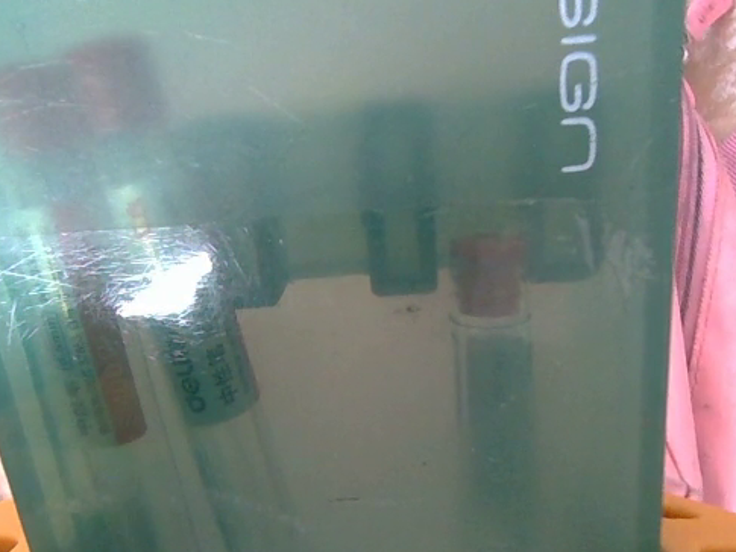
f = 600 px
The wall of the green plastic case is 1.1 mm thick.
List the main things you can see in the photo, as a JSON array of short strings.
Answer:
["translucent green plastic case", "pens or markers inside the case", "pink fabric item with a zipper", "orange gripper fingers"]
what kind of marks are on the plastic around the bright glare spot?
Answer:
Fine scratches
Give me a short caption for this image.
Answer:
Stationery seen through a translucent green case
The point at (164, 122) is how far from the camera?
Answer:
around 5.1 cm
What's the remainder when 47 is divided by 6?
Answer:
The remainder is 5, since 6 times 7 is 42.
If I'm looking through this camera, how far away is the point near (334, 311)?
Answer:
around 5.5 cm
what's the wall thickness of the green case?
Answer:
1.1 mm
